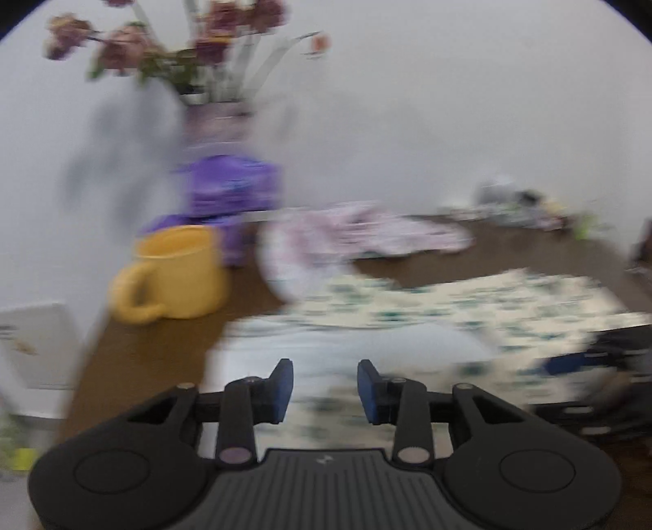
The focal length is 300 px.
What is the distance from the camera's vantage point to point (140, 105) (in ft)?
1.427

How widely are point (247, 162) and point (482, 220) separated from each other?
58.2 centimetres

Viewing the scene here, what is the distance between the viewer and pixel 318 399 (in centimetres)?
20.3

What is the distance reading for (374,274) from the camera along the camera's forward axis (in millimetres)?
408

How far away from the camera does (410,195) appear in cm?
68.9

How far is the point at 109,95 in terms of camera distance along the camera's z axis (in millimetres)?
398

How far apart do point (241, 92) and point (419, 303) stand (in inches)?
20.27

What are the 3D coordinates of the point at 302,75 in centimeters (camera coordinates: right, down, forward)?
(-4.9, -44.3, 49.2)

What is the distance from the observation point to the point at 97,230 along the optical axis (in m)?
0.533

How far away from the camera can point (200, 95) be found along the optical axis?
1.259 feet

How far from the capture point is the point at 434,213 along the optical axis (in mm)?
727

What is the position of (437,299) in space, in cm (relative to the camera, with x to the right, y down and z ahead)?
(13.2, 0.5, 34.4)

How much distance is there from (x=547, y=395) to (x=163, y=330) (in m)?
0.387

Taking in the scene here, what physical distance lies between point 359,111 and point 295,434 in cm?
61.9

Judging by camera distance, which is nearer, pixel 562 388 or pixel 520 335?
pixel 562 388

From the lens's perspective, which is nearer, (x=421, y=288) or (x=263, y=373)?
(x=263, y=373)

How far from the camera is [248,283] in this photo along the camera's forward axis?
0.375 metres

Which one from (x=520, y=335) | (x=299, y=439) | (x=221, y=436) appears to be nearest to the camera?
(x=221, y=436)

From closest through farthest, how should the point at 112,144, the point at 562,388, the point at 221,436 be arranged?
the point at 221,436
the point at 562,388
the point at 112,144

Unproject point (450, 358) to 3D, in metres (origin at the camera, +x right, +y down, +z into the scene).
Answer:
(0.113, 0.057, 0.258)

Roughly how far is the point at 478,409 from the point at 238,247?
1.249 feet

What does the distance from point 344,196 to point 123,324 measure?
1.709 ft

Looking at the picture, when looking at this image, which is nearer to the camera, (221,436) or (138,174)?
(221,436)
